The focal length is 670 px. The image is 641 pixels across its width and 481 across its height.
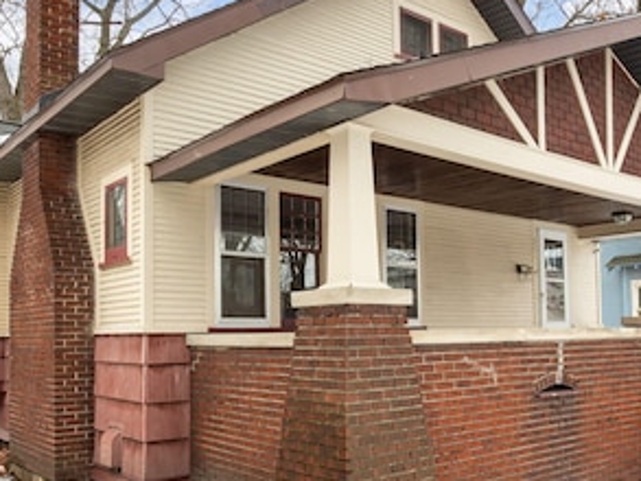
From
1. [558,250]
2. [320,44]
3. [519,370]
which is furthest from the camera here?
[558,250]

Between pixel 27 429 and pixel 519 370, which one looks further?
pixel 27 429

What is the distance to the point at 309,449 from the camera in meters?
4.70

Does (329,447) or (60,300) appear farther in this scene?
(60,300)

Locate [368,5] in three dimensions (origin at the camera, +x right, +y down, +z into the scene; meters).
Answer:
(0.68, -3.17, 9.40)

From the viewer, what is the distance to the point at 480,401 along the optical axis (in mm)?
5757

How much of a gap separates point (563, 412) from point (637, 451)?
155 centimetres

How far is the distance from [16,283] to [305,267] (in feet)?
12.6

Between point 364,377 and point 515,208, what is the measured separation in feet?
20.7

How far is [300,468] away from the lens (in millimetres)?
4742

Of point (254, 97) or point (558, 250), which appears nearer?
point (254, 97)

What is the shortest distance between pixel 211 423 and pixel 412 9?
6.71m

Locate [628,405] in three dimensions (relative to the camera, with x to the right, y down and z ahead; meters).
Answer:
(3.51, 1.87, 7.27)

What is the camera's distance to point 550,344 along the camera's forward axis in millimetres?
6464

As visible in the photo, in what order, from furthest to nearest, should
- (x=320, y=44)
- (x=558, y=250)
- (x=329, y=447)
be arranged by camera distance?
(x=558, y=250)
(x=320, y=44)
(x=329, y=447)

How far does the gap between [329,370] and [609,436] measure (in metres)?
4.03

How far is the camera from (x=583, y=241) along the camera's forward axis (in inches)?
460

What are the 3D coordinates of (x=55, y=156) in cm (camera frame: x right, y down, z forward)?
(-317, -99, 837)

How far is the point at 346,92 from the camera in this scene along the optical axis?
4.61 m

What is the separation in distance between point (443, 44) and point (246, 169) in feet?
17.9

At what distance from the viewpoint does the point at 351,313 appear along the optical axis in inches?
183

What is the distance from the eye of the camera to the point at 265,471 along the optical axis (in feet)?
18.7

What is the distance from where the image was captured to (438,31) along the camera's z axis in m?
10.5
